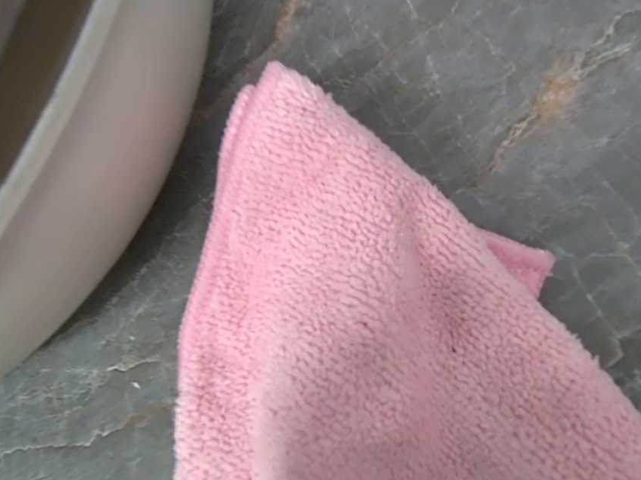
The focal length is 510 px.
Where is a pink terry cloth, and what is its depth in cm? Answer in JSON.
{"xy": [409, 437], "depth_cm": 12.7}
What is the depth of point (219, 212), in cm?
14.3
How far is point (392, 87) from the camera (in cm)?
18.3
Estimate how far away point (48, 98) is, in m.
0.10
